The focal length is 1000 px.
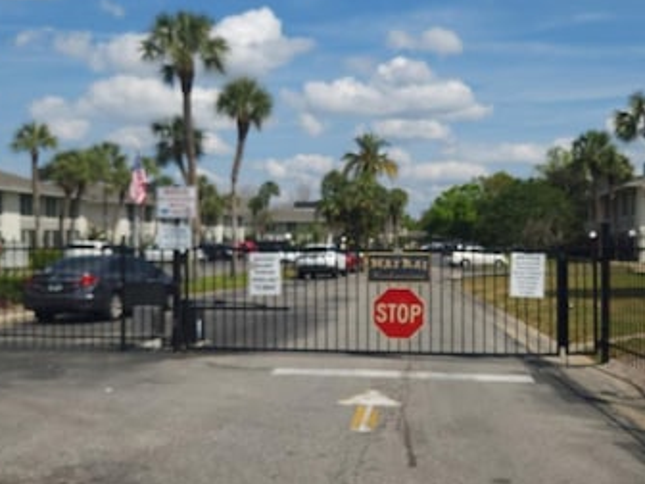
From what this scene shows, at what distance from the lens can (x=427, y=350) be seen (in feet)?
55.5

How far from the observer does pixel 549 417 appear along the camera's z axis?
1031 centimetres

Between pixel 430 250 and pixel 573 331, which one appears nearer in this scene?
pixel 430 250

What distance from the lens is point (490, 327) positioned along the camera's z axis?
71.2ft

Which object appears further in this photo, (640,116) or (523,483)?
(640,116)

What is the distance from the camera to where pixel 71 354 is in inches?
616

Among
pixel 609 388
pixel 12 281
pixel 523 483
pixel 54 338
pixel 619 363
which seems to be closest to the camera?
pixel 523 483

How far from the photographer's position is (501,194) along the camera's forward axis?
7833cm

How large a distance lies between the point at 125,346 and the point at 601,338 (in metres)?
7.56

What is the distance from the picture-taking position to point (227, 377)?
520 inches

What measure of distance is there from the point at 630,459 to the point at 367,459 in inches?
86.7

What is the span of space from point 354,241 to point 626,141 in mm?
17199

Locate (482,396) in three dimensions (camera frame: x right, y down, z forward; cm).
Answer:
(189, 182, 1173)

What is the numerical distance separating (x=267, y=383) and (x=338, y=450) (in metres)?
4.18

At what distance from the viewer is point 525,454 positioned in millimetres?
8478

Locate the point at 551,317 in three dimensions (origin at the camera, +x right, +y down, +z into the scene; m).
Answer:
(5.11, 1.69, 22.12)

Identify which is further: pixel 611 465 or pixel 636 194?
pixel 636 194

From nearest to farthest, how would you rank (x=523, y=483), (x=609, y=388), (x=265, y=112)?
1. (x=523, y=483)
2. (x=609, y=388)
3. (x=265, y=112)

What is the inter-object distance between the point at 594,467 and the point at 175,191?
14.2m

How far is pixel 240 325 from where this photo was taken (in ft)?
71.0

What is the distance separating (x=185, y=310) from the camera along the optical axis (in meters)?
15.9

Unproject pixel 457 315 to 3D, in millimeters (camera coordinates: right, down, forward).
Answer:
(3383, 1847, 24926)

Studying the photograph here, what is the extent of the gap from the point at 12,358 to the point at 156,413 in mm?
5553
